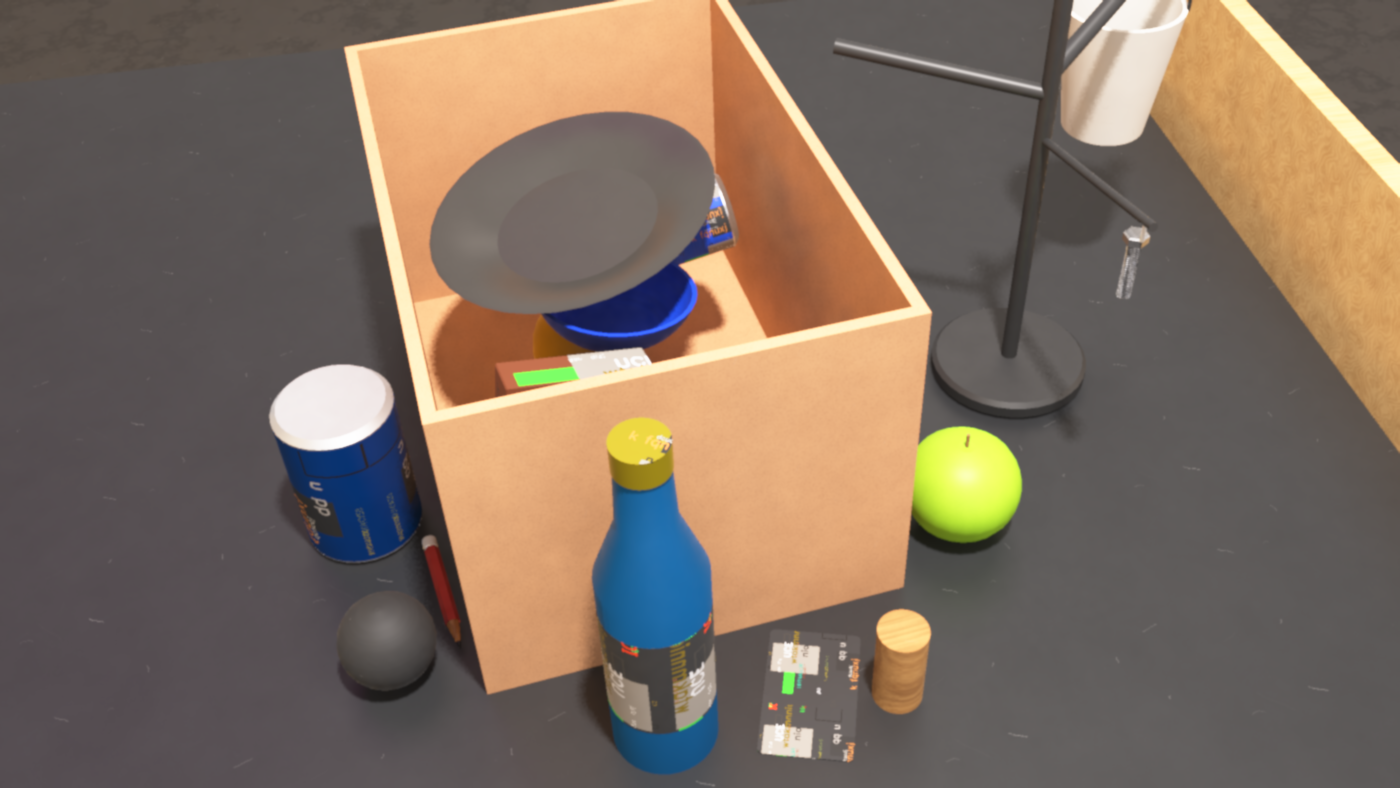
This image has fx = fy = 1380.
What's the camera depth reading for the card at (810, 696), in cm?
around 79.8 cm
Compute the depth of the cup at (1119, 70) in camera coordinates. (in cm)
around 92.1 cm
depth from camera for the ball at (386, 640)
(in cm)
around 77.6 cm
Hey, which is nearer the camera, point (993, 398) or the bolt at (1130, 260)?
the bolt at (1130, 260)
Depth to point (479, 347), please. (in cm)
around 103.0 cm
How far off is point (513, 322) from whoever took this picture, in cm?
around 104.9 cm
